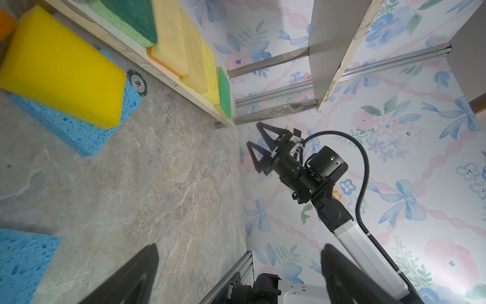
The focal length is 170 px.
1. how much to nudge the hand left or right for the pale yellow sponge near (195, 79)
8.1 cm left
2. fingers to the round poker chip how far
31.0 cm
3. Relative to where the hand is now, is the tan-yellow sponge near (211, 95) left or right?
Left
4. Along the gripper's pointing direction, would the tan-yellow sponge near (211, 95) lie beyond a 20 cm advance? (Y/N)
Y
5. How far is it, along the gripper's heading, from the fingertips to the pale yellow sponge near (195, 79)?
29.7 cm
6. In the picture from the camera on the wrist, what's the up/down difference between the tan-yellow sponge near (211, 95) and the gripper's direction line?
2.6 cm up
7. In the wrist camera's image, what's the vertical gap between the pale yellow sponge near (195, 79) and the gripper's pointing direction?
6.4 cm up
